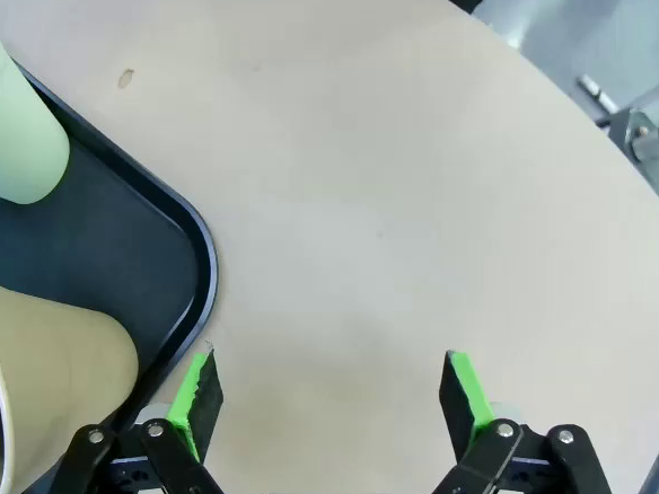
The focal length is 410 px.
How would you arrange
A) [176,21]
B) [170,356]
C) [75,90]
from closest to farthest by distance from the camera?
[170,356] → [75,90] → [176,21]

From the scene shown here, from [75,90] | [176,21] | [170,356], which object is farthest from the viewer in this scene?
[176,21]

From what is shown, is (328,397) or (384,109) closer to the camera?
(328,397)

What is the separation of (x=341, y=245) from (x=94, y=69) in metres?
0.23

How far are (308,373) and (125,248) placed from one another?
0.14 meters

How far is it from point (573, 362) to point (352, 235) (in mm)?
201

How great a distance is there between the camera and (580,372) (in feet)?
0.89

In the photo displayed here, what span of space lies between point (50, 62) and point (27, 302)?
234 millimetres

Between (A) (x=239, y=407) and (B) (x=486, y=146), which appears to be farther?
(B) (x=486, y=146)

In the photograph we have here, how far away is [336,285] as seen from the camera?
0.25 meters

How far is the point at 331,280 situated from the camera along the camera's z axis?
0.25m

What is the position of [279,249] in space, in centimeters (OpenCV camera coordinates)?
(-3.1, 0.2, 25.1)

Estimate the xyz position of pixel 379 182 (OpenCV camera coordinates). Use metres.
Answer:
(0.034, -0.043, 0.268)

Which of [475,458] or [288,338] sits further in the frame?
[288,338]

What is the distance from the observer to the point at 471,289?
266 mm

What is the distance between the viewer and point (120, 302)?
226 mm

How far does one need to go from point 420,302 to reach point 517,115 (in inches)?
6.91

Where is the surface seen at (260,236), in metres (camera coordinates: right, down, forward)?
(-0.043, -0.007, 0.251)

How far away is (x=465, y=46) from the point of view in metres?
0.30

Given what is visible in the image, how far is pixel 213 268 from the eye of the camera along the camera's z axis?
9.22 inches

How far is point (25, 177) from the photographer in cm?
19.1

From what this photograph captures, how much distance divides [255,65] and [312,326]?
18.5cm

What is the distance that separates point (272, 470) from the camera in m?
0.23
